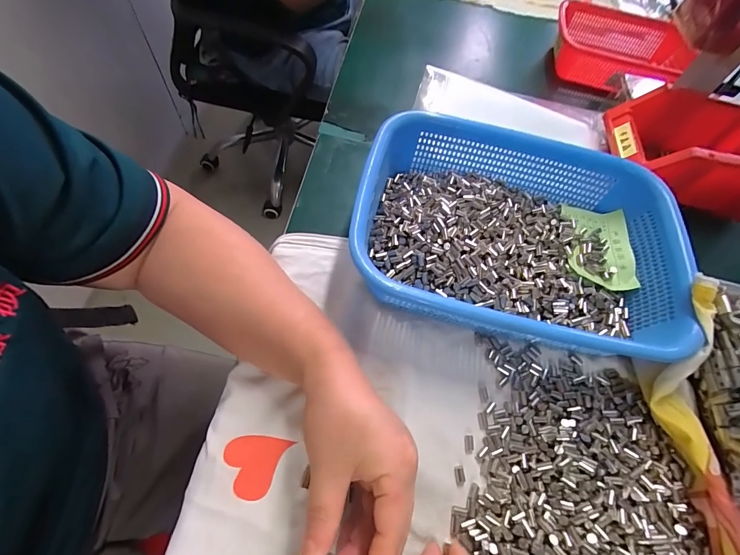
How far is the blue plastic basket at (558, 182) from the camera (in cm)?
33.0
